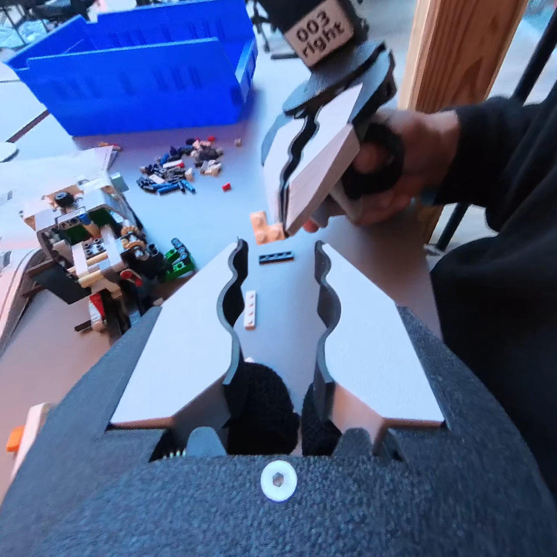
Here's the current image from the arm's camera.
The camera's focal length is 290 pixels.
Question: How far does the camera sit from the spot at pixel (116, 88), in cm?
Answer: 39.0 cm

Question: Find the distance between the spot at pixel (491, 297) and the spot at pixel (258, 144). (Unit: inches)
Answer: 12.6 in

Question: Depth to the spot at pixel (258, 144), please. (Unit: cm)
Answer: 38.7 cm

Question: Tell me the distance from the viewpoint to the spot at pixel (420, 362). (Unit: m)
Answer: 0.076 m

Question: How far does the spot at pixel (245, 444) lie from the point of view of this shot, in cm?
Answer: 17.5 cm

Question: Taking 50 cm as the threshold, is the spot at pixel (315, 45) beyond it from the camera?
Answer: no

